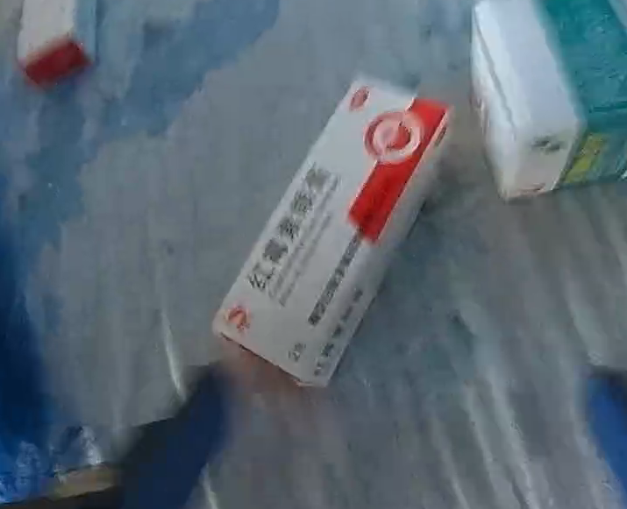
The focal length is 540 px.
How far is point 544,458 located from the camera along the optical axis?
4.43 inches

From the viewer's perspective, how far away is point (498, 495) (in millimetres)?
113

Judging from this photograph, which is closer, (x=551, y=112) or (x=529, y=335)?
(x=551, y=112)

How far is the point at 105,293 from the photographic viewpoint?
152 mm

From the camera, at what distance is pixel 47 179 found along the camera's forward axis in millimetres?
170

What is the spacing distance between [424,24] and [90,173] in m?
0.116

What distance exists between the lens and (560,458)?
0.112 m

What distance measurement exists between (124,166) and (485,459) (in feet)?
0.438

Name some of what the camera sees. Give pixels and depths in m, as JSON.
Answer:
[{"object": "teal-and-white box", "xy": [608, 83], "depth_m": 0.097}, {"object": "red-and-white box", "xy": [340, 222], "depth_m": 0.122}]

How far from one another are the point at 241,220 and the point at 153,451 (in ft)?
0.244

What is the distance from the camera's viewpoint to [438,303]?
0.422ft

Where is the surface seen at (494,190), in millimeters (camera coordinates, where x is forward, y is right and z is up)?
(133, 46, 16)

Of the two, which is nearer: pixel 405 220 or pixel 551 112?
pixel 551 112

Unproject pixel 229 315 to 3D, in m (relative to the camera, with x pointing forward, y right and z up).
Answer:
(0.122, -0.019, -0.014)

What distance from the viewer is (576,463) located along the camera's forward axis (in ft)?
0.362

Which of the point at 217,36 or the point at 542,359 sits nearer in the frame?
the point at 542,359

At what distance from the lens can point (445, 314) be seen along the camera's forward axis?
128mm
